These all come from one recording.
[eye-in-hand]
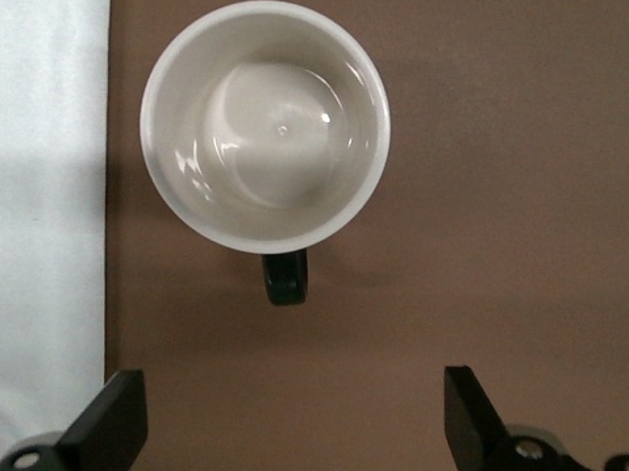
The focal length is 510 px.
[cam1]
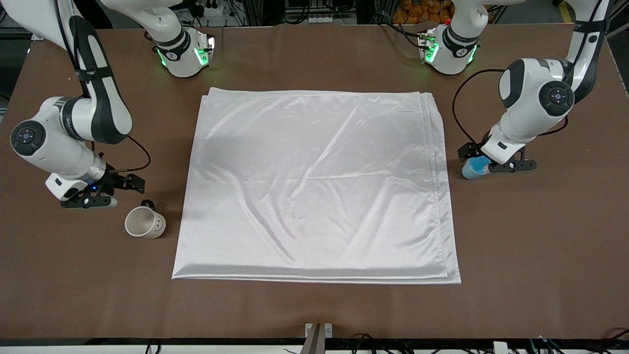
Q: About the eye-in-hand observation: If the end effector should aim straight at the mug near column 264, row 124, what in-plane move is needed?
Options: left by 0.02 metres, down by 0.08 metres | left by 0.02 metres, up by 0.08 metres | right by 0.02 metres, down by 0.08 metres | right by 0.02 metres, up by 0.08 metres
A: left by 0.02 metres, up by 0.08 metres
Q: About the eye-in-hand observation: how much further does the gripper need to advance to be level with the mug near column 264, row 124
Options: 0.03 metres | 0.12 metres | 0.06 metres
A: 0.12 metres
